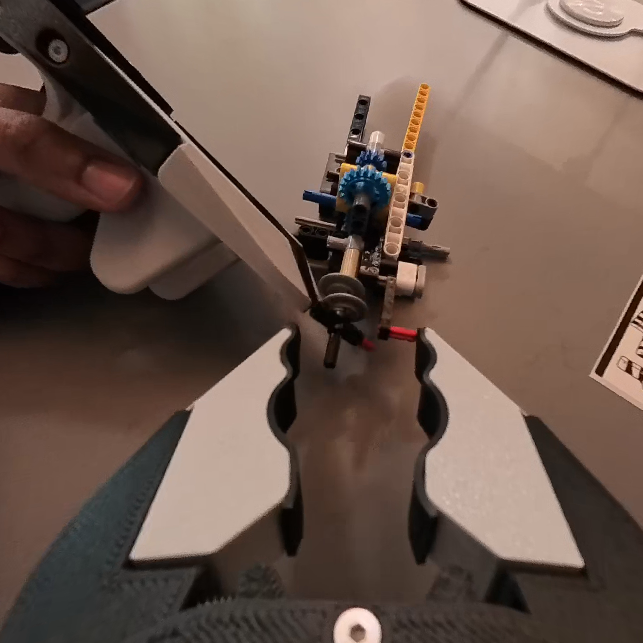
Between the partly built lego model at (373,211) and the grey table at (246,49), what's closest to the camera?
partly built lego model
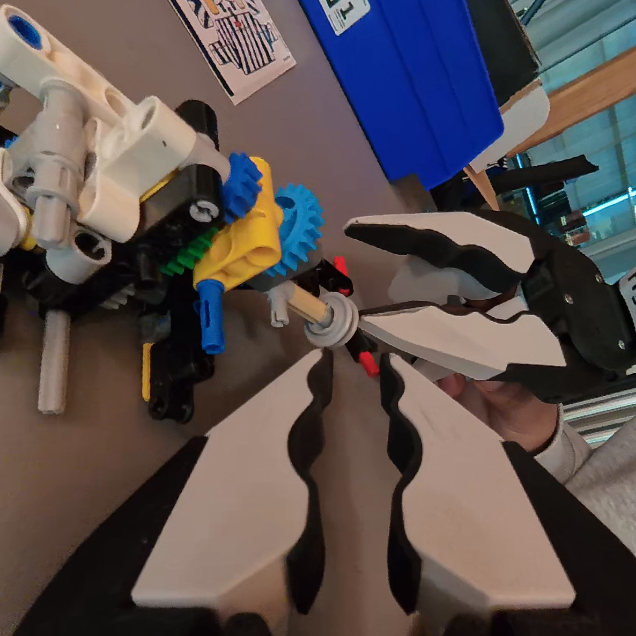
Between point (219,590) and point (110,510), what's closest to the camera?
point (219,590)
